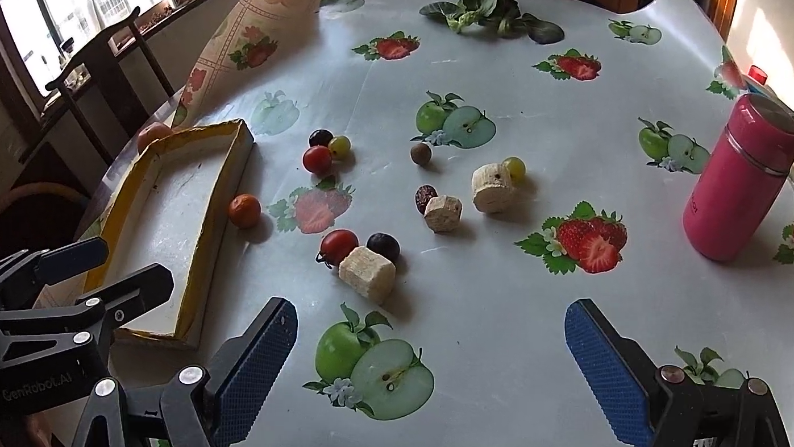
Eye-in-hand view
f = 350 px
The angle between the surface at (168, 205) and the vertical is 86°.
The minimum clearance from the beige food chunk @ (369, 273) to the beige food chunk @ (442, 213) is 0.05 metres.
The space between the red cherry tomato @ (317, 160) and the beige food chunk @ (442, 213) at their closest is 0.13 metres.
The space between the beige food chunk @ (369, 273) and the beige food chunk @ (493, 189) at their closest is 0.09 metres.
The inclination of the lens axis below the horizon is 50°.
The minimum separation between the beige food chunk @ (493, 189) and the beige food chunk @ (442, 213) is 0.01 metres.
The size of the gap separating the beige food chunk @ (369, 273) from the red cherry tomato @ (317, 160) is 0.13 metres.
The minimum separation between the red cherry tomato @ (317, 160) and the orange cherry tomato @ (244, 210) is 0.06 metres.
